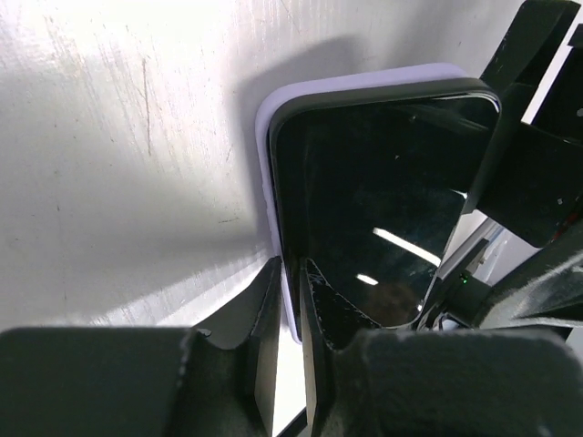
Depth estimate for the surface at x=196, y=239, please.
11.8 cm
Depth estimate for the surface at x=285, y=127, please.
10.5 cm
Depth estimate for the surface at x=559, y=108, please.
16.3 cm
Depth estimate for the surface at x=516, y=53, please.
14.9 cm
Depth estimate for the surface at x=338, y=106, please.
10.7 cm
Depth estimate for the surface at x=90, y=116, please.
7.8 cm
